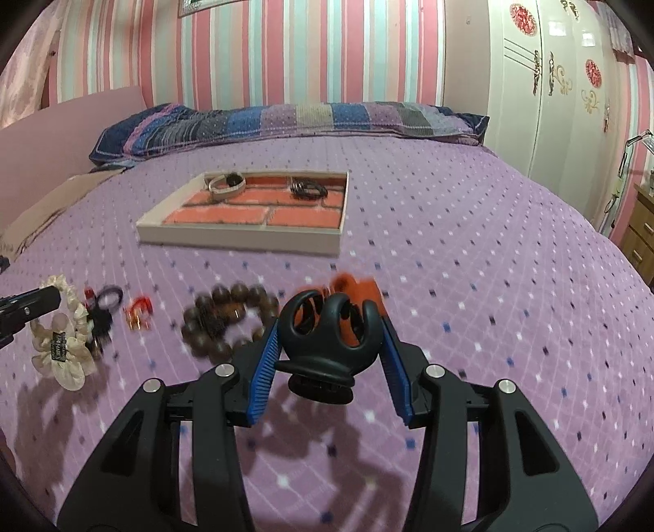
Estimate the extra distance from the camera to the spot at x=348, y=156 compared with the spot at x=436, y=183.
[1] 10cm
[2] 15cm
[2] 15cm
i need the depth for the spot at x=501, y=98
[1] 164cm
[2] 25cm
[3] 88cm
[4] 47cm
[3] 88cm
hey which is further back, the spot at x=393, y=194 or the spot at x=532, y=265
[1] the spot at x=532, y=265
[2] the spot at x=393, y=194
[2] the spot at x=393, y=194
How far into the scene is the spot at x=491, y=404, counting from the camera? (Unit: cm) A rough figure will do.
6cm
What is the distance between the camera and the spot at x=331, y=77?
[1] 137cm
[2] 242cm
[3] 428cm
[1] 137cm
